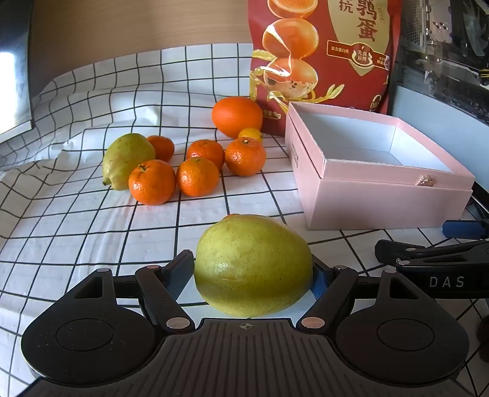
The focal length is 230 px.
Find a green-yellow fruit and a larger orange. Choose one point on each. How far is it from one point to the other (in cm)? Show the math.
Green-yellow fruit: at (253, 269), depth ≈ 9.8 cm
Larger orange: at (235, 113), depth ≈ 31.7 cm
Gap across the image ≈ 15.9 cm
Depth gap = 31.7 - 9.8 = 21.9 cm
Distance = √(gap across the image² + depth gap²) = √(15.9² + 21.9²) = 27.1 cm
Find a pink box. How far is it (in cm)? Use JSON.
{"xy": [359, 164], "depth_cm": 15.7}
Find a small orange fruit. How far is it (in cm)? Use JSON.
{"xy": [152, 181], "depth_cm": 19.8}
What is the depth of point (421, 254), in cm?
10.9
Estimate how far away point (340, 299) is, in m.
0.07
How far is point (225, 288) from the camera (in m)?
0.10
